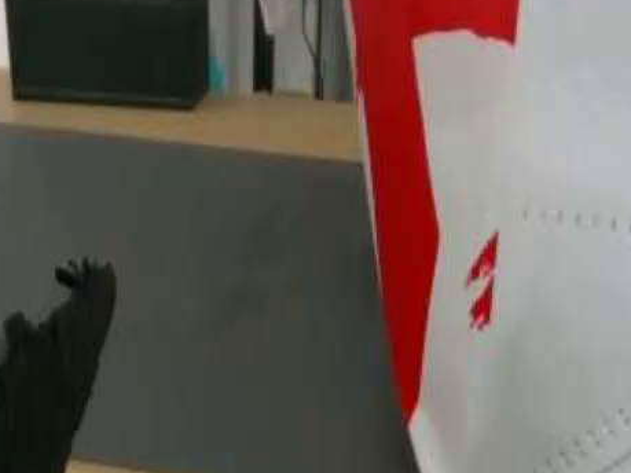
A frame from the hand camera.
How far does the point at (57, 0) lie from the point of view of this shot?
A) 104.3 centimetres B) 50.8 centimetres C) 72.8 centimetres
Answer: C) 72.8 centimetres
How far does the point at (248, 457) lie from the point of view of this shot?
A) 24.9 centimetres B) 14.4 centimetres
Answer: A) 24.9 centimetres
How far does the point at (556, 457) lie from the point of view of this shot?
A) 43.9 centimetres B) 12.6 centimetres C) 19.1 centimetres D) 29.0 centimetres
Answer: C) 19.1 centimetres
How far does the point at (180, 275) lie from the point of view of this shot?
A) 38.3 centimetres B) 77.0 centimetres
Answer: A) 38.3 centimetres
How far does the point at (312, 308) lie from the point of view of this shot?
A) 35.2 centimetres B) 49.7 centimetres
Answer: A) 35.2 centimetres
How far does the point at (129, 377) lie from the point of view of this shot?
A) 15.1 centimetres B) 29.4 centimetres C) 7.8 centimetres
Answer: B) 29.4 centimetres
